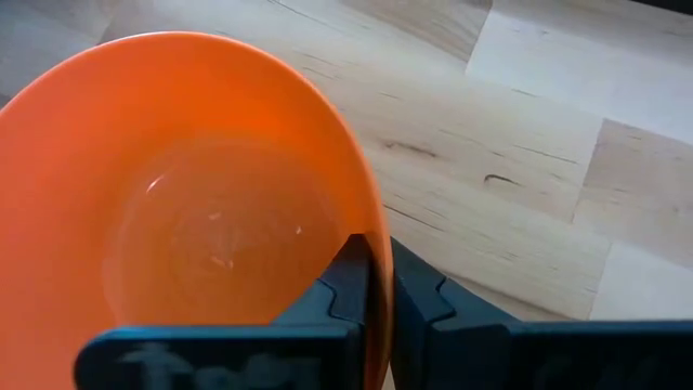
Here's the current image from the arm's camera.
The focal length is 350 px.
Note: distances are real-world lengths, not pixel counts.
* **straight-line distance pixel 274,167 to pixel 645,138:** 13.9 cm
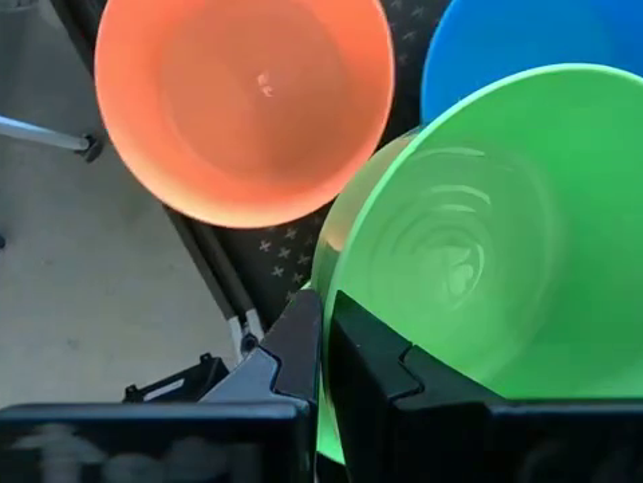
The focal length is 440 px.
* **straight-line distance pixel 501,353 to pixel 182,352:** 111.5 cm
